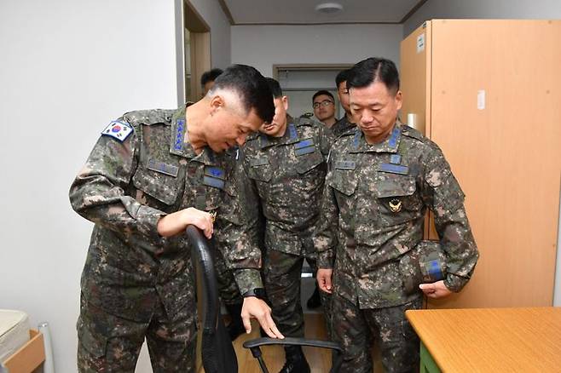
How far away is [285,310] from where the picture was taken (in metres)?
2.39

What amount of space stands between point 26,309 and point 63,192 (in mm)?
629

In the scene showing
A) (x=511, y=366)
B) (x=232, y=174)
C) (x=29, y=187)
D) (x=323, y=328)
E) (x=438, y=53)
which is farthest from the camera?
(x=323, y=328)

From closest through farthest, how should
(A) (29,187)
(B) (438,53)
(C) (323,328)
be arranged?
(B) (438,53)
(A) (29,187)
(C) (323,328)

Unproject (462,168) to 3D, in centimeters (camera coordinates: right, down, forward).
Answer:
(74, -7, 182)

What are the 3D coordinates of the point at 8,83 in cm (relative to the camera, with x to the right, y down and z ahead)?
(-127, -48, 208)

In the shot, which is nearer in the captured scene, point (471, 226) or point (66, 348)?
point (471, 226)

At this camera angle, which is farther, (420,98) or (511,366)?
(420,98)

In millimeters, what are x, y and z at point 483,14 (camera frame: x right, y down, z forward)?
(1227, -1042, 2695)

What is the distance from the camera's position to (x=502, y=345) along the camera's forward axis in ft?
3.76

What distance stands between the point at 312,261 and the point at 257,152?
66 cm

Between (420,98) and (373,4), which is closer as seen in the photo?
(420,98)

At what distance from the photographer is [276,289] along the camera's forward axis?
94.6 inches

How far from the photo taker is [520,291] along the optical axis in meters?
1.87

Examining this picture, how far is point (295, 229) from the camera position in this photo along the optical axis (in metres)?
2.36

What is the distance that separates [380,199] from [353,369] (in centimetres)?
68

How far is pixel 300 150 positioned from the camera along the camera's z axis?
2350 mm

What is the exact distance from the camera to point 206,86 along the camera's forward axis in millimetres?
2887

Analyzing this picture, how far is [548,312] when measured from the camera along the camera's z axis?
1.35 metres

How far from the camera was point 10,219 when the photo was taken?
2.17m

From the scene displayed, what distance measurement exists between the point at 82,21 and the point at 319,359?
217cm

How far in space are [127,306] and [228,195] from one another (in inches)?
18.2

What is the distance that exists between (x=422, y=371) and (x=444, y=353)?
20 cm
